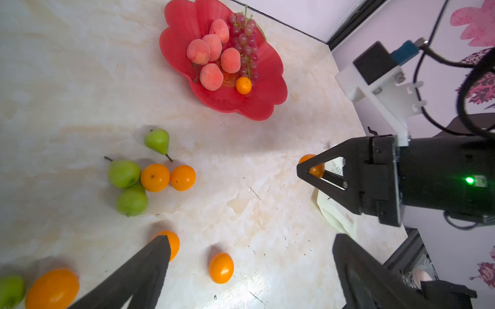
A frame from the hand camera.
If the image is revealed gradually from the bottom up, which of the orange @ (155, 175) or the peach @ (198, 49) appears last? the peach
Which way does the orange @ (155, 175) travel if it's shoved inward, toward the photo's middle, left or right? right
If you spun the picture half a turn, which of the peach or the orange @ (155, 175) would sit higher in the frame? the orange
